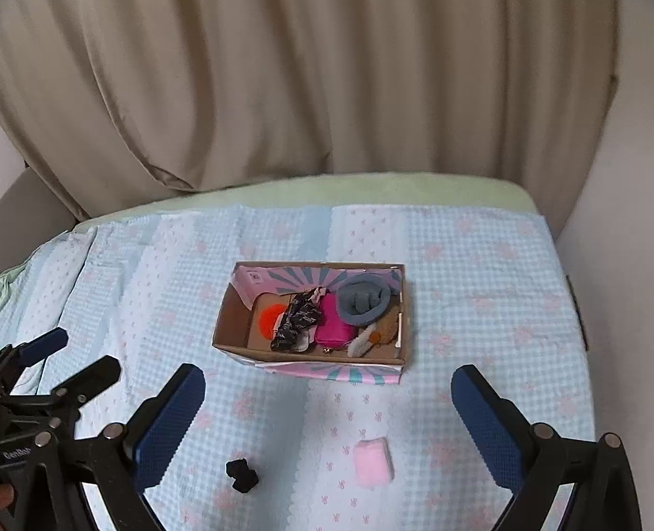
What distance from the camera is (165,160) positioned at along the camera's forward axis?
767 millimetres

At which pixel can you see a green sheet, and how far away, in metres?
[373, 189], 0.754 metres

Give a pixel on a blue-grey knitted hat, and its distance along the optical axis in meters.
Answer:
(366, 300), 0.460 meters

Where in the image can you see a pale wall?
(635, 198)

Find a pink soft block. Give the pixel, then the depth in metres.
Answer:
(374, 462), 0.364 metres

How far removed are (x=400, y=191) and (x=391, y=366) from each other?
1.593 ft

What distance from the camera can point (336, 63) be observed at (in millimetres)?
592

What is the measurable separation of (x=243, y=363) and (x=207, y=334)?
0.396 ft

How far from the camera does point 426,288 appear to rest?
0.56 meters

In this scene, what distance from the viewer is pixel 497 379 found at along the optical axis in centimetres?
42.4

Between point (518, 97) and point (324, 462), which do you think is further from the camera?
point (518, 97)

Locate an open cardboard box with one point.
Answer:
(312, 366)

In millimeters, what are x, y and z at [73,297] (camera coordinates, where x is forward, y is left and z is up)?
(750, 902, -95)

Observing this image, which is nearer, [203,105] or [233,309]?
[233,309]

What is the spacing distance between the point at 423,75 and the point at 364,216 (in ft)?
1.29

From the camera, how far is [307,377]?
1.639ft

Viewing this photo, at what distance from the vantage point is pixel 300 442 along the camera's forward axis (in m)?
0.43

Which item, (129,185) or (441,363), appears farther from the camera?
(129,185)

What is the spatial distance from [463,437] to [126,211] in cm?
128.7

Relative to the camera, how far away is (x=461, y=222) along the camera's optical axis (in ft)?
2.09

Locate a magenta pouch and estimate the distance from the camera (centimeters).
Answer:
(335,328), 49.8 centimeters

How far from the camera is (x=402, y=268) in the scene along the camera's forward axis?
0.48 meters

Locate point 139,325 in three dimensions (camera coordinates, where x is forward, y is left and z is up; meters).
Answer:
(0.630, 0.481, -0.145)
